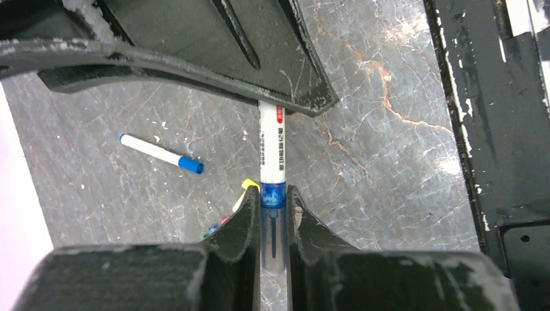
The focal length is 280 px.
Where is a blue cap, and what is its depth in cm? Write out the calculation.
Pixel: (188, 163)
Edges: (179, 160), (203, 169)
Size in pixels = √((203 - 179)² + (169 - 160)²) = 26 px
True size ≈ 3.3 cm
Depth = focal length × true size / size in pixels = 280 × 3.3 / 26 = 35.5 cm
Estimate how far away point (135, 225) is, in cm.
43.9
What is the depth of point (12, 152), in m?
0.543
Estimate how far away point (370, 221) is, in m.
0.292
